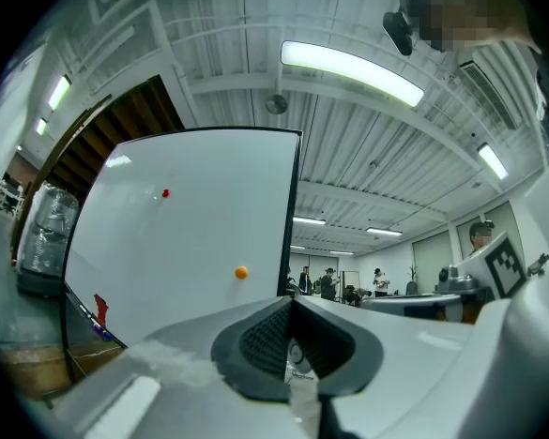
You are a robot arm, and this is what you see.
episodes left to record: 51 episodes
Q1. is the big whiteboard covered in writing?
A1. no, it's mostly blank

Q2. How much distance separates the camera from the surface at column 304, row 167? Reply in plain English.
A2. Close to 2.21 m.

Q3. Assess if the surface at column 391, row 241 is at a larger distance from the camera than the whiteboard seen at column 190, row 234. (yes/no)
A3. yes

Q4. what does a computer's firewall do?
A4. blocks unwanted network traffic

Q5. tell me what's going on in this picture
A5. it's a wide fisheye view of a large indoor room with a white beamed ceiling and long bright lights. a big whiteboard with a red spot and an orange round thing on it stands on the left, and a dark gripper part sits at the bottom. several people are standing around in the background on the right.

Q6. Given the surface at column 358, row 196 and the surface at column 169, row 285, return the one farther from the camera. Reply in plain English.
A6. The surface at column 358, row 196 is the more distant one.

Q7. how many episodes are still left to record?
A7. there are 51 episodes left to record.

